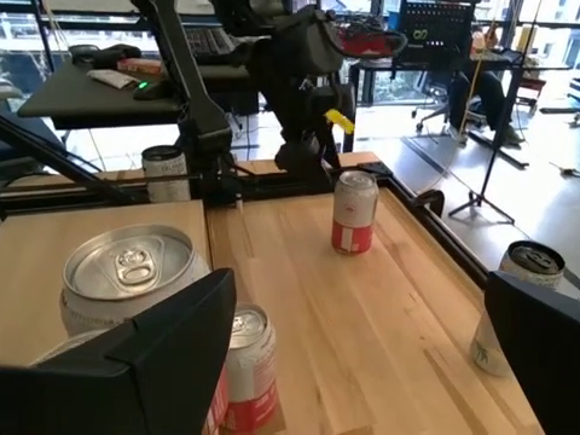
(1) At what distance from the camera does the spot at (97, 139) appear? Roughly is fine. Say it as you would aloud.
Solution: two hundred fifty centimetres
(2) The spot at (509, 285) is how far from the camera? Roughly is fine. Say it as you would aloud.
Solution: nine centimetres
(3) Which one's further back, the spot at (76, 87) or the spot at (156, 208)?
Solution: the spot at (76, 87)
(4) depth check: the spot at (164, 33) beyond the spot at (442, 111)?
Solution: nope
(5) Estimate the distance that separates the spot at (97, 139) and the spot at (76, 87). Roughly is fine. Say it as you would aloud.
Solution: one hundred forty-eight centimetres
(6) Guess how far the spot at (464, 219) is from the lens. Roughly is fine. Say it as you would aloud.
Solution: two hundred twenty-nine centimetres
